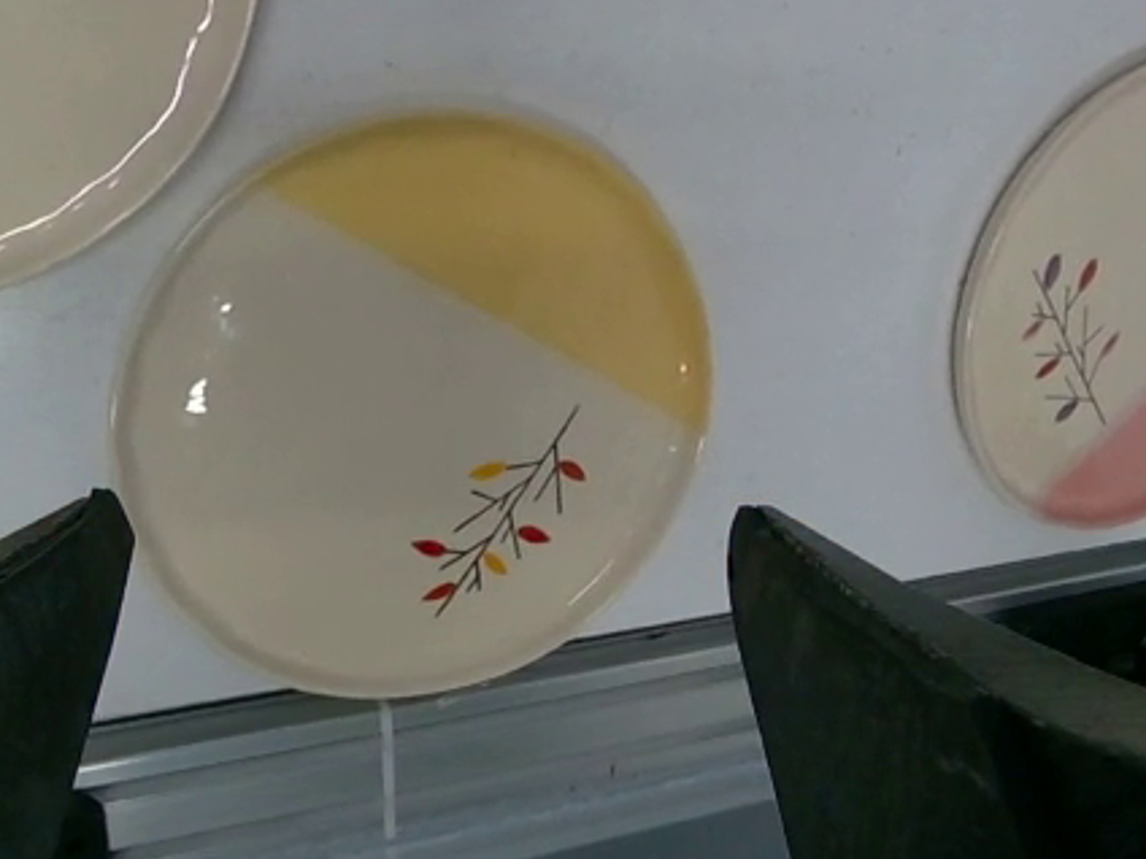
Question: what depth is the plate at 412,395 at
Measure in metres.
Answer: Approx. 0.36 metres

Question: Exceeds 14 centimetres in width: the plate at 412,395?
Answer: Yes

